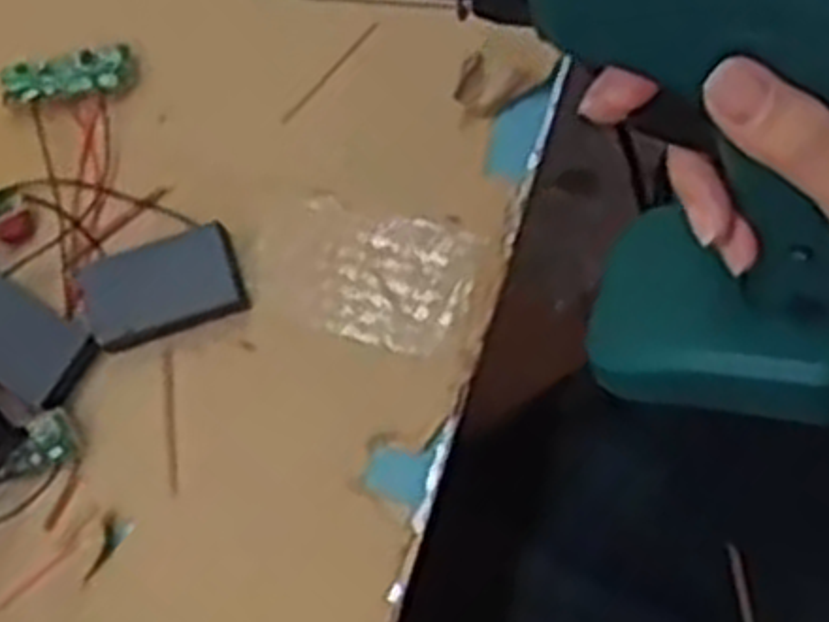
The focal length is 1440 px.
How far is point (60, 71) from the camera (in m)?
0.493
